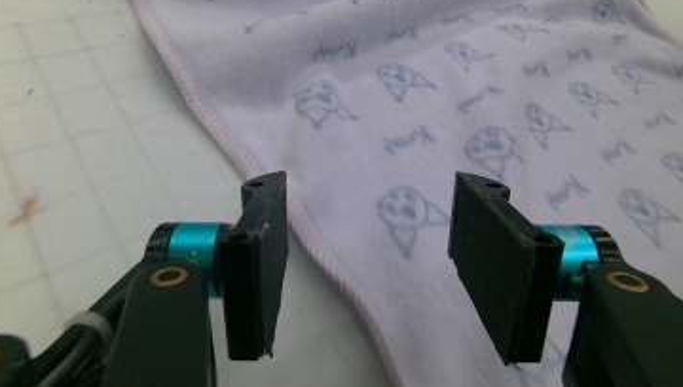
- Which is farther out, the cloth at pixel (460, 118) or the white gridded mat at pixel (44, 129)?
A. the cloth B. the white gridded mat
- A.
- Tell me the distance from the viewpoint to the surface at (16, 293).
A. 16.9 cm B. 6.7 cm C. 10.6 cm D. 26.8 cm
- C.
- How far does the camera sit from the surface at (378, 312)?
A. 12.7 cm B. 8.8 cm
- A.
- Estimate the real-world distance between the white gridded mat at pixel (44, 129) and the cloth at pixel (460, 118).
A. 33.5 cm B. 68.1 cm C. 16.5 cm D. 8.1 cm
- C.
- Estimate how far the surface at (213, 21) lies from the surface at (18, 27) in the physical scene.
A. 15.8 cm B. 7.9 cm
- B.
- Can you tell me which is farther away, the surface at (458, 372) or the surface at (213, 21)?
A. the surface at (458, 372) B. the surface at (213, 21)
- B.
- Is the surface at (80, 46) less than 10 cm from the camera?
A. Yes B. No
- B.
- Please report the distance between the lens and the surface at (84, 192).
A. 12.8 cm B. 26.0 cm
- A.
